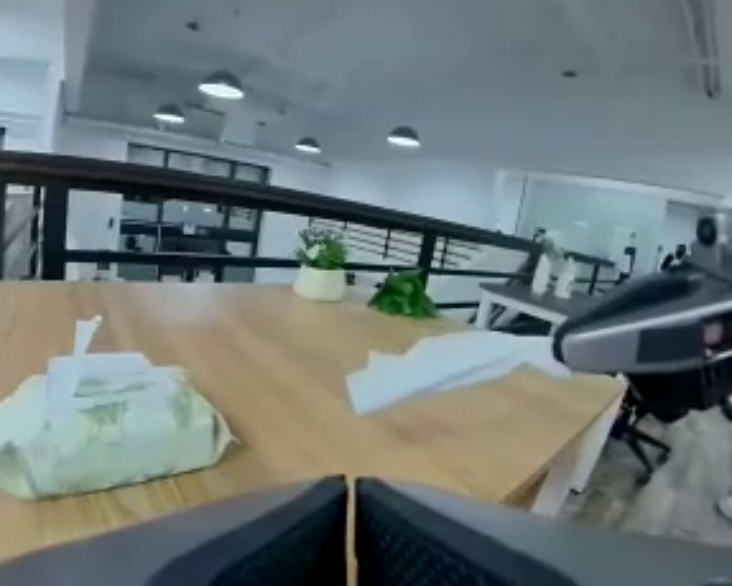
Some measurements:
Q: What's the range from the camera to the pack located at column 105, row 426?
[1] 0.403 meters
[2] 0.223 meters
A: 2
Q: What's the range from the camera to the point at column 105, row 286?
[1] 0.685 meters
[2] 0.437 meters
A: 1
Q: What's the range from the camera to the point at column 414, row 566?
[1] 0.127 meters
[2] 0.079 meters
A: 2
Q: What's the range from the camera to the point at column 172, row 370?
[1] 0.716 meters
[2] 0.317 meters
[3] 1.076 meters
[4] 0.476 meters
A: 2
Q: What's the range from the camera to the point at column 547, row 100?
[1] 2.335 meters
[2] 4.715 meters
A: 2
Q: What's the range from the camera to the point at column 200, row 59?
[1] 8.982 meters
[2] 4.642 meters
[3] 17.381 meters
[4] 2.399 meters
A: 2
